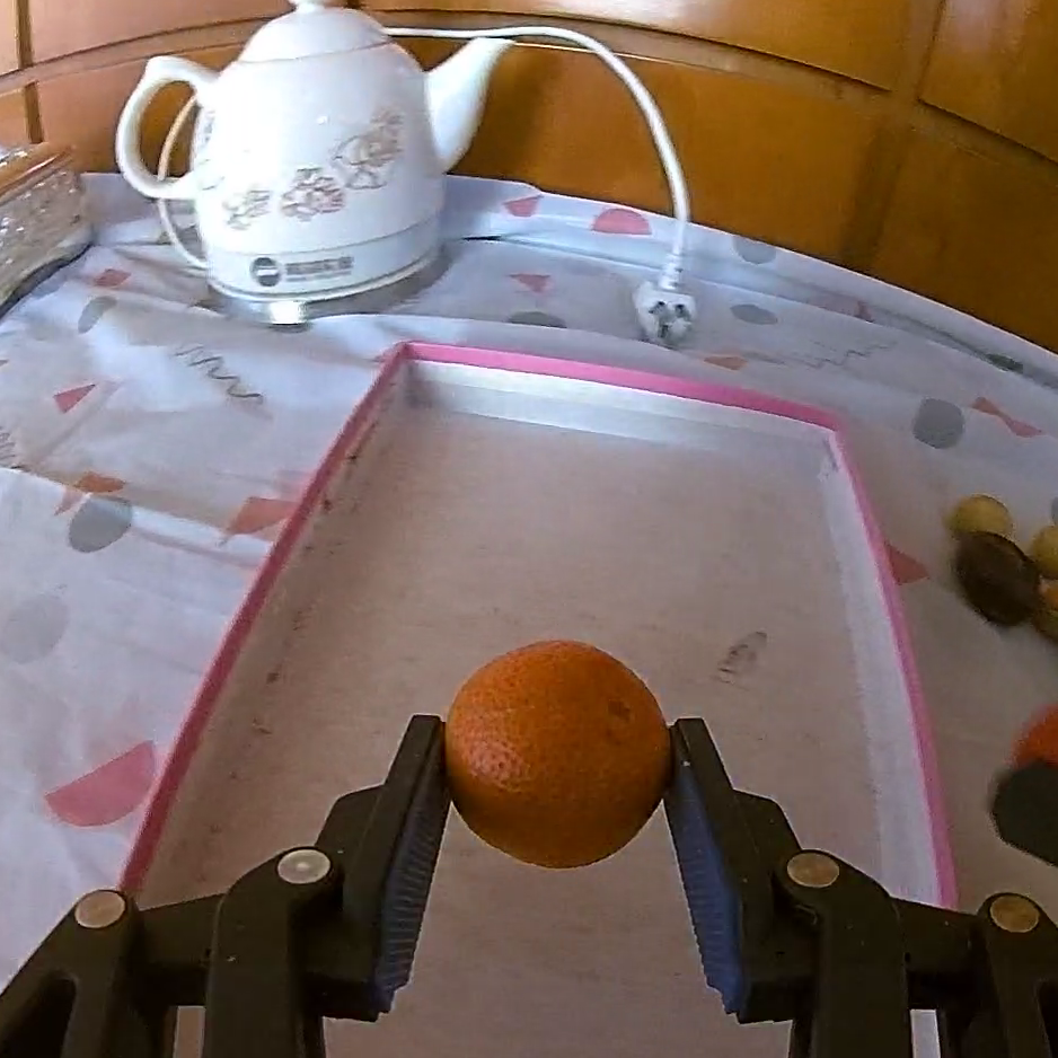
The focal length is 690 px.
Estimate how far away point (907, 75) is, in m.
0.33
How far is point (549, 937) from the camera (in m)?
0.15
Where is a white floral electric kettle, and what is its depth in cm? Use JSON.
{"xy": [324, 161], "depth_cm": 29.2}
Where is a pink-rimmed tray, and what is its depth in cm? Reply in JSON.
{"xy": [871, 534], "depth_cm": 22.3}
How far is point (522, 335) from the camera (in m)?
0.32
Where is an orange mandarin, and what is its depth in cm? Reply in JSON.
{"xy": [557, 750], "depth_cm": 10.1}
